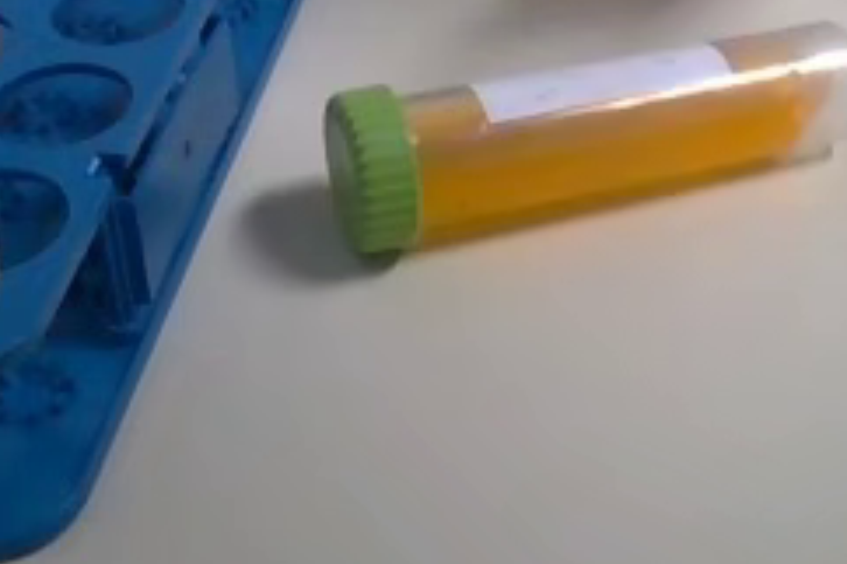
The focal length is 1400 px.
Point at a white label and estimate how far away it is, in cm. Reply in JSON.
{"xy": [694, 68], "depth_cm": 28.9}
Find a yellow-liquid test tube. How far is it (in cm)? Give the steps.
Location: (474, 159)
Edges: (589, 67), (608, 202)
Span in the image = √((608 − 589)² + (202 − 67)²) = 136 px
Physical span ≈ 2.8 cm
Depth = focal length × physical span / span in the image = 1400 × 2.8 / 136 = 28.8 cm
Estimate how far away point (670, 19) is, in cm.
36.0
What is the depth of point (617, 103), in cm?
28.2
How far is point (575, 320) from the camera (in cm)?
27.1
